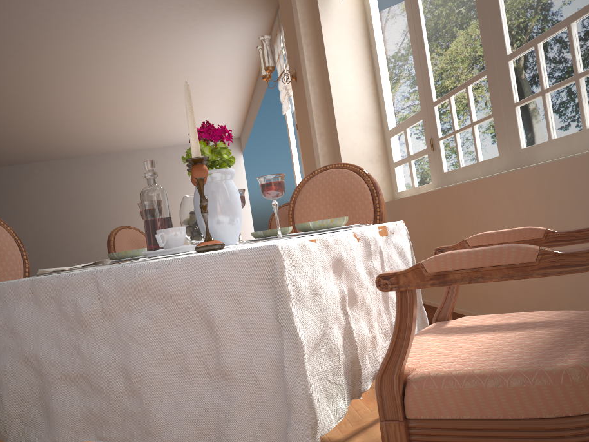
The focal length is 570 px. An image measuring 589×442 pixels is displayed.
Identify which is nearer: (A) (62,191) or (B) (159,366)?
(B) (159,366)

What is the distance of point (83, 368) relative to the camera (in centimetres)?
101

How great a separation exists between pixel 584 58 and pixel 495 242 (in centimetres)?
112

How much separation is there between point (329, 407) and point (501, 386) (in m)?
0.27

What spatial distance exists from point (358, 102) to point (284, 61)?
406 centimetres

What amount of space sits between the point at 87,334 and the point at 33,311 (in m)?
0.14

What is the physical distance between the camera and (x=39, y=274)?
1768cm

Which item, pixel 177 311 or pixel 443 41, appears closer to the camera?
pixel 177 311

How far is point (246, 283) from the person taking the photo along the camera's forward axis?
0.87 m

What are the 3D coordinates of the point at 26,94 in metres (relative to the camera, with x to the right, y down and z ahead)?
(-5.06, -2.39, 10.83)

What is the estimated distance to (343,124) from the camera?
4.23m

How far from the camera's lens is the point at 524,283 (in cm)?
234

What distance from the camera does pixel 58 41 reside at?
28.0 ft

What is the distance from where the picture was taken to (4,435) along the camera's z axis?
108cm

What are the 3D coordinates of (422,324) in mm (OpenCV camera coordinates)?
(342, 277, 1525)

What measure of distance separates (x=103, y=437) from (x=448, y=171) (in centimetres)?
264

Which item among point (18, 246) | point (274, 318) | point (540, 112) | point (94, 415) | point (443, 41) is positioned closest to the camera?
point (274, 318)

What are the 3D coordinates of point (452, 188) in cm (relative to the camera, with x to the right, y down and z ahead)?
(80, -16, 288)

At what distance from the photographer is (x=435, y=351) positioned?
106 centimetres

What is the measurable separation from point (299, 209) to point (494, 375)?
1.39m

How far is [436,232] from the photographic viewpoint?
10.4 ft

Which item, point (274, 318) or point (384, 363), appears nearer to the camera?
point (274, 318)

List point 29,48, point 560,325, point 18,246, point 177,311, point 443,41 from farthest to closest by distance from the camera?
point 29,48, point 443,41, point 18,246, point 560,325, point 177,311
